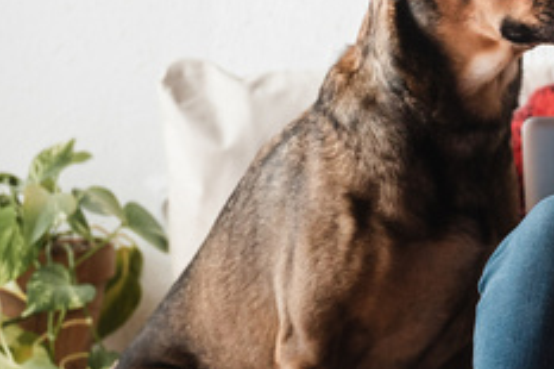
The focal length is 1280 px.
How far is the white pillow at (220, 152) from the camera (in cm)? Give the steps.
Edge pixels: (322, 74), (171, 269)
True size: about 34.5 cm
Size in pixels = sqrt((322 - 171)^2 + (269 - 74)^2) = 247 px
Depth = focal length * true size / size in pixels = 1280 * 34.5 / 247 = 178.8 cm
